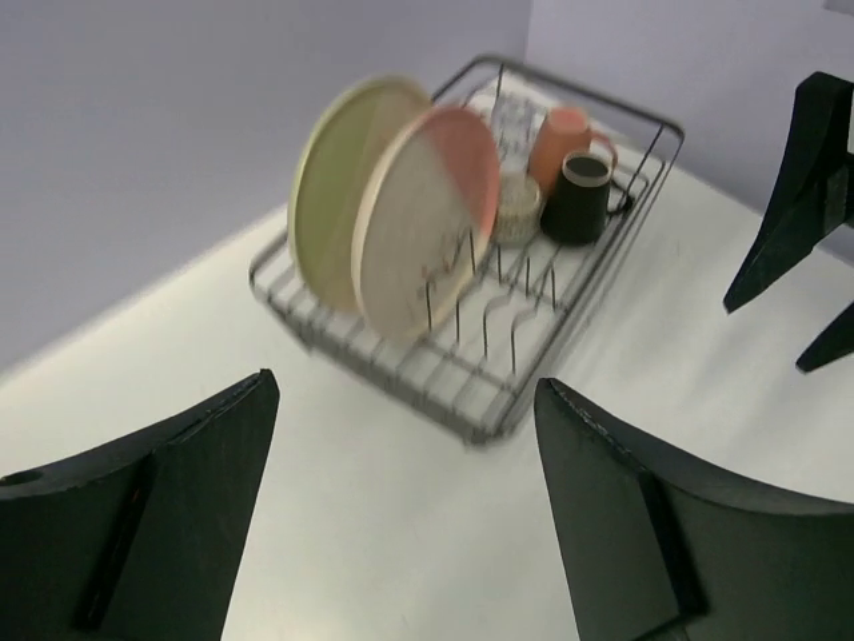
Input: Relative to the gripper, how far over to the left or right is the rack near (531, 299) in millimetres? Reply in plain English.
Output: The TCP must translate sideways to align with the rack near (531, 299), by 115 mm right.
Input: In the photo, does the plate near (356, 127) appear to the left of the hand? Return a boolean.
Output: true
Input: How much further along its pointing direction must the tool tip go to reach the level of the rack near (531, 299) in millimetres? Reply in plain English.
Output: Along where the gripper points, the separation between its tips and the rack near (531, 299) is 292 mm.
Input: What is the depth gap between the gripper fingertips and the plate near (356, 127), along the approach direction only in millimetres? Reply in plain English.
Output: Along the tool axis, the plate near (356, 127) sits beyond the tool tip by 305 mm.
